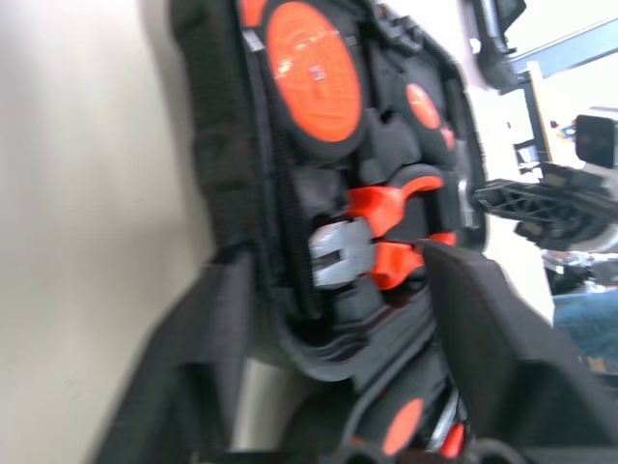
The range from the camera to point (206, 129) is 11.6 centimeters.
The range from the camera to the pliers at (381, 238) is 16.1 centimeters.
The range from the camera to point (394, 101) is 19.0 centimeters.
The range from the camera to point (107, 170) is 10.0 centimeters.
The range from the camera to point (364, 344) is 13.5 centimeters.
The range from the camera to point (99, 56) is 10.3 centimeters.
